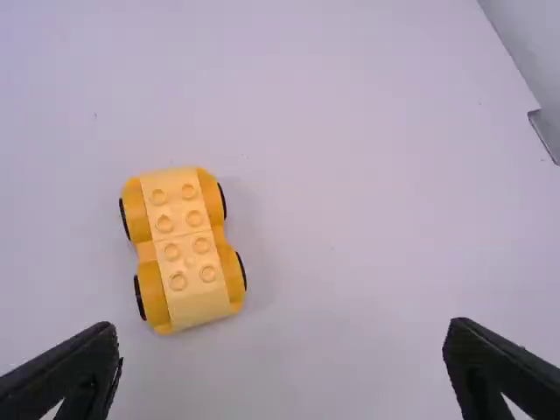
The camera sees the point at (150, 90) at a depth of 0.254 meters.
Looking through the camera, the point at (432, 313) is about 0.259 meters away.
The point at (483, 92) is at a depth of 0.359 meters.
